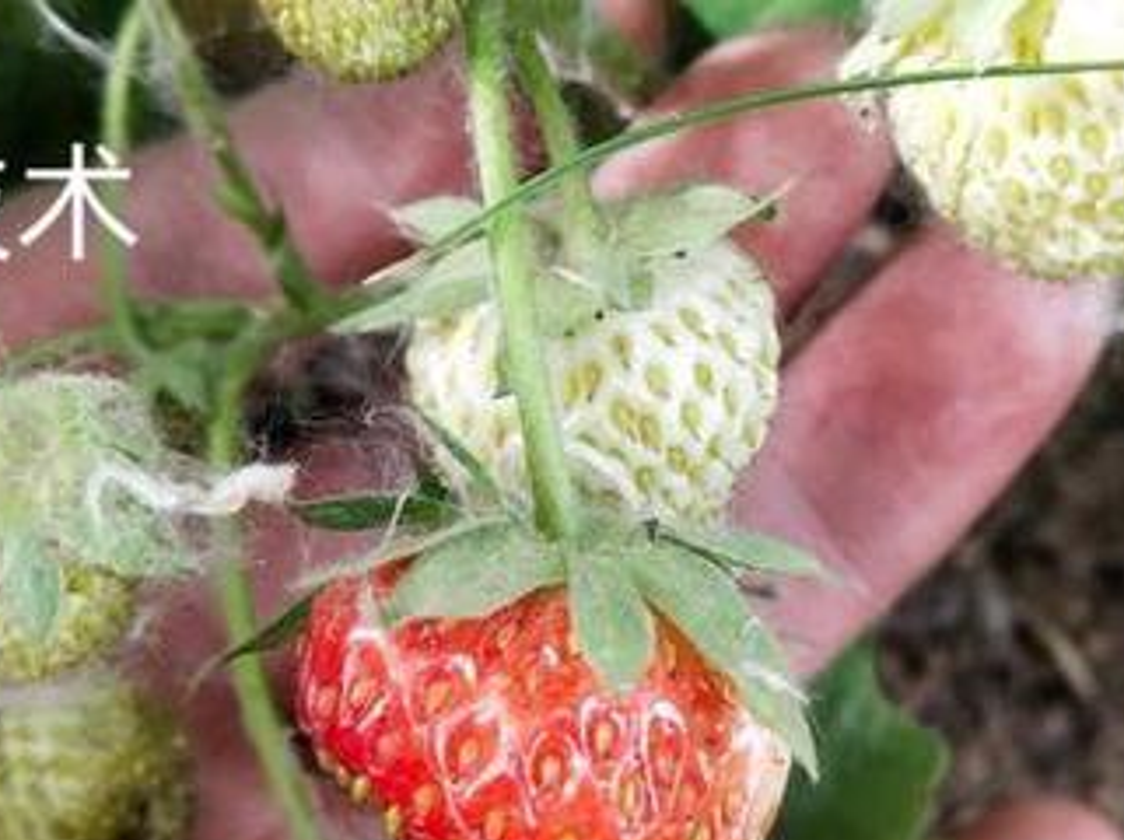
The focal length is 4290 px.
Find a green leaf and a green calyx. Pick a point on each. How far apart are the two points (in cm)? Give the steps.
Green leaf: at (845, 803), depth ≈ 37.8 cm
Green calyx: at (607, 596), depth ≈ 28.3 cm
Offset in the image plane ≈ 2.9 cm
Depth offset = 37.8 - 28.3 = 9.5 cm
Total distance = sqrt(offset in the image plane^2 + depth offset^2) = sqrt(2.9^2 + 9.5^2) = 9.9 cm
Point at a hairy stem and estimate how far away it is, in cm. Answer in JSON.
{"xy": [246, 628], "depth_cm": 32.0}
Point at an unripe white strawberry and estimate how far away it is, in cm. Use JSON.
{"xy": [628, 386], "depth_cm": 30.1}
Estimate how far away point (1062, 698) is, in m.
0.44
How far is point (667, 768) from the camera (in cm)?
28.8
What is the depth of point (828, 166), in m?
0.38
